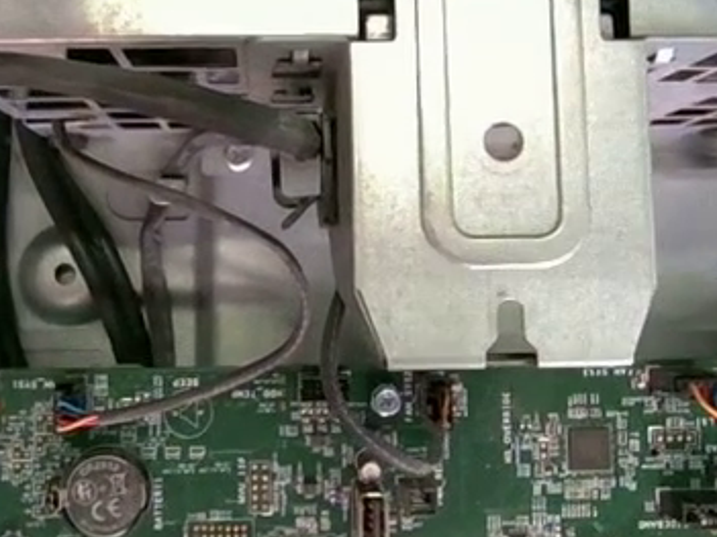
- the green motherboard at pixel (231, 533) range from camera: 20.5 cm.
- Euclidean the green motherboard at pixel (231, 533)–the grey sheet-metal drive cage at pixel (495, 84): 13.3 cm.
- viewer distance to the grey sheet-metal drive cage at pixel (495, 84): 13.1 cm.
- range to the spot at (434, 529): 21.2 cm.
